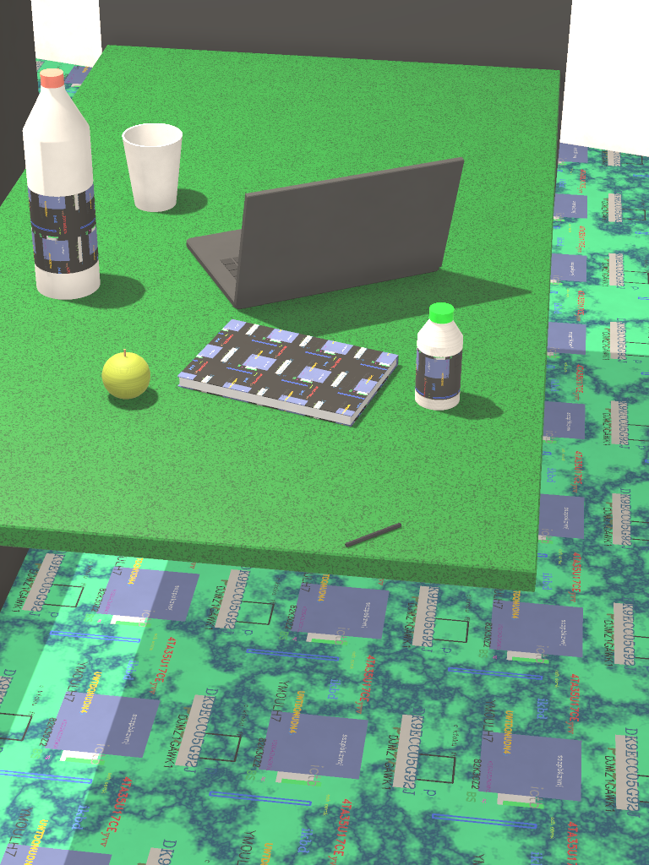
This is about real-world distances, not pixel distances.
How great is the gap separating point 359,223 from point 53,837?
3.841 feet

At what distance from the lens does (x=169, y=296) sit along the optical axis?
241.6 cm

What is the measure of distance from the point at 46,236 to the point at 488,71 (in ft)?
3.598

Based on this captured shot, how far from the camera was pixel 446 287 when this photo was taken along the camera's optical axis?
8.026 feet

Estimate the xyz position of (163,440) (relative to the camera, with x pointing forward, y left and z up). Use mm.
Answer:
(2111, 194, -10)

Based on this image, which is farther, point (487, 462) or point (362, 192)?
point (362, 192)

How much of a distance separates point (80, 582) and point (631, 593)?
1.074m

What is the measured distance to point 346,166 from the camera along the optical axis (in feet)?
9.139

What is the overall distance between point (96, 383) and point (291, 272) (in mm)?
327

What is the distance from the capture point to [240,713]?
10.192 feet

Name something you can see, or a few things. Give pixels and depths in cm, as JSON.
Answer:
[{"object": "bottle", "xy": [439, 360], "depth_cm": 213.6}, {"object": "laptop", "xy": [334, 234], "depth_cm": 235.1}]

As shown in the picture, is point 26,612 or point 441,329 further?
point 26,612

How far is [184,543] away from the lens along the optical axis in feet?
6.371

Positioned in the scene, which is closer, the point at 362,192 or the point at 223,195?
the point at 362,192

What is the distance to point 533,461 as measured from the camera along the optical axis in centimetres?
208.0

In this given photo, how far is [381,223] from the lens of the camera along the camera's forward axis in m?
2.371

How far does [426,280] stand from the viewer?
246.5 centimetres

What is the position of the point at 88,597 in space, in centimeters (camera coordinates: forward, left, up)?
(338.0, 45.6, -31.9)
